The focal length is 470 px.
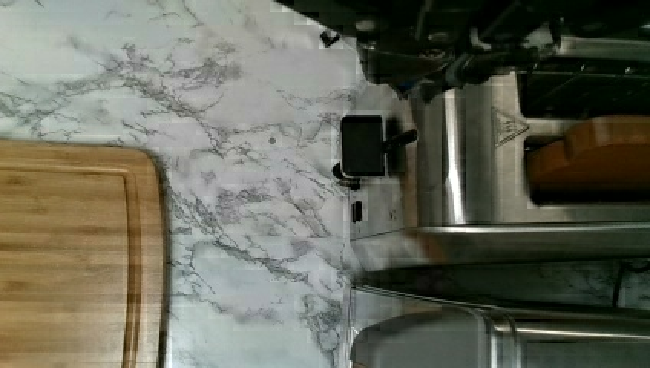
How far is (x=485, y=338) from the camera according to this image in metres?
0.215

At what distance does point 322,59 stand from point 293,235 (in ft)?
0.556

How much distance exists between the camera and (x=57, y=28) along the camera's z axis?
0.419 metres

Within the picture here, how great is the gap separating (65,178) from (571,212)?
364 mm

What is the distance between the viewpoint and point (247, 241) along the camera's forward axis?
1.349ft

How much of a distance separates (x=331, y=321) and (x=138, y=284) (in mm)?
161

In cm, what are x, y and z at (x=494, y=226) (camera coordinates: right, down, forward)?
(8.7, 2.5, 25.5)

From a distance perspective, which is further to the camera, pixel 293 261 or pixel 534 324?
pixel 293 261

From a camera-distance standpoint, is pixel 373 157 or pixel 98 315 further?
pixel 98 315

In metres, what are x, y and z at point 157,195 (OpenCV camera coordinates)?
(-0.143, 0.013, 0.387)

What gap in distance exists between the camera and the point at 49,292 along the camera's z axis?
0.361 metres

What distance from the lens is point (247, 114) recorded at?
1.408 feet

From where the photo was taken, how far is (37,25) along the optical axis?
417 mm

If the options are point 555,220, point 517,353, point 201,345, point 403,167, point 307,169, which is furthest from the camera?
point 307,169

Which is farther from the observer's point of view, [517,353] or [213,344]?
[213,344]

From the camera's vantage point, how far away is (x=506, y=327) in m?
0.222

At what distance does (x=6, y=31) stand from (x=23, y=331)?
0.256 metres

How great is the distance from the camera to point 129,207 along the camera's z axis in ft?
1.261

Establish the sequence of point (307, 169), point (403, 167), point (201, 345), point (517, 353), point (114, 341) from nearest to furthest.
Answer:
1. point (517, 353)
2. point (403, 167)
3. point (114, 341)
4. point (201, 345)
5. point (307, 169)

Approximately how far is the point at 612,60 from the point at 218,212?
31.1 cm

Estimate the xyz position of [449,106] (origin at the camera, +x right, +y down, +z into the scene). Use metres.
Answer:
(0.066, -0.041, 0.265)

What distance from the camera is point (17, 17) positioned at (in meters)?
0.416

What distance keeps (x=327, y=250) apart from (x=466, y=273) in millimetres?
132
